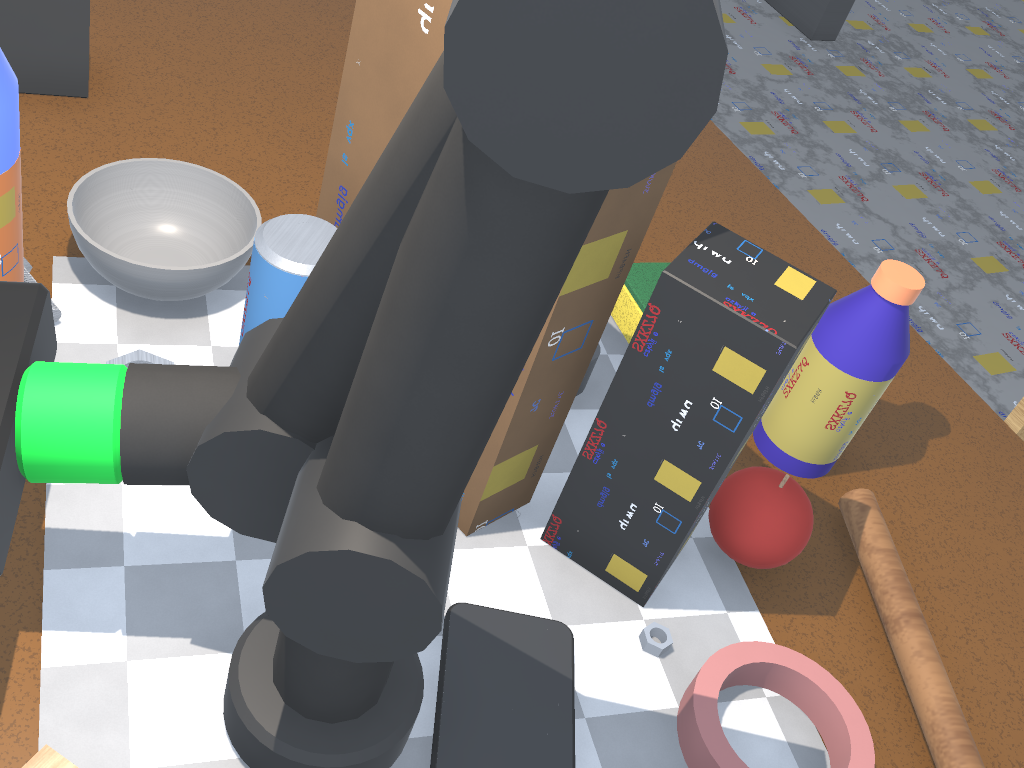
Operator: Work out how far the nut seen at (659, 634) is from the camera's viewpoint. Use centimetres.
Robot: 63.2 cm
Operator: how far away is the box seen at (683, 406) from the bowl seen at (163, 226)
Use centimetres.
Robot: 40.7 cm
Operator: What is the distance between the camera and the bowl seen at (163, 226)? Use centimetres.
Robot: 76.5 cm
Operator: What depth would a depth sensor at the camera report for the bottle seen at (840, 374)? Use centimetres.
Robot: 71.5 cm
